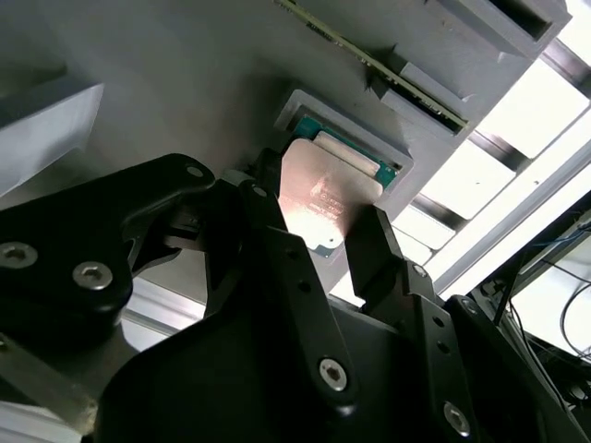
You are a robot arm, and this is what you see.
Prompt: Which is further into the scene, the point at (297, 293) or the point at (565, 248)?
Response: the point at (565, 248)

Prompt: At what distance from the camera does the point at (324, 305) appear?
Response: 7.6 cm

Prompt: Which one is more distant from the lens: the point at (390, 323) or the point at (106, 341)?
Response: the point at (390, 323)

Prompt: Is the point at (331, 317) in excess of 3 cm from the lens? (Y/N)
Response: Y

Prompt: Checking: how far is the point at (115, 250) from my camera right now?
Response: 7.4 cm

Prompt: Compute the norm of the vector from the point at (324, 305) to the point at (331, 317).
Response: 0.3 cm

